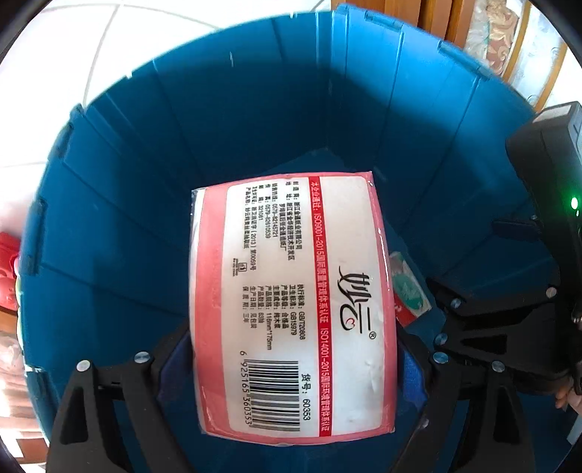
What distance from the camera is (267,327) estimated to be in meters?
0.09

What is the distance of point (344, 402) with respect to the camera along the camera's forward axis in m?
0.07

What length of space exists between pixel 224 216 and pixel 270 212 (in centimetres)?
2.3

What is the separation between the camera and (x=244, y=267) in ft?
0.33

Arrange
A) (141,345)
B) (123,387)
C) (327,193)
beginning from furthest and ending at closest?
(141,345) → (327,193) → (123,387)

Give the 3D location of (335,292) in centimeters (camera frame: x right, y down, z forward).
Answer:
(1.9, 2.3, 9.2)

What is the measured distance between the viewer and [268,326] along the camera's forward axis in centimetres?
9.0

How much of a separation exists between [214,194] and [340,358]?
9.8cm

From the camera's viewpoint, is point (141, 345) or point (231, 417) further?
point (141, 345)

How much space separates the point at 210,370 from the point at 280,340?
36 mm

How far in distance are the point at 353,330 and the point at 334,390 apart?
0.03m

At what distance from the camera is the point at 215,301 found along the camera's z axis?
0.312ft

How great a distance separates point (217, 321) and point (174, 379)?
0.107 feet

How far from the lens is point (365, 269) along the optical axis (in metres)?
0.09

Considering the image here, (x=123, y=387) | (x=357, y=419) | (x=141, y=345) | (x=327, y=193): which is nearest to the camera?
(x=123, y=387)

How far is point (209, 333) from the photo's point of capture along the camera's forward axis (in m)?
0.09

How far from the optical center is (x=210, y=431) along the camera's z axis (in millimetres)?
73

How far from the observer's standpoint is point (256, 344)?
8.7 cm

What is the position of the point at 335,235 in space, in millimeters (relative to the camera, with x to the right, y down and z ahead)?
(20, -1, 100)

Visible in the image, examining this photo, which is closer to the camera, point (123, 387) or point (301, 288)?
point (123, 387)

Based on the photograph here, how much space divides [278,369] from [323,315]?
0.097 ft

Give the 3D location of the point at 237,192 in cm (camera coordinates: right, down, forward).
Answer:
(-2.7, -2.2, 11.3)
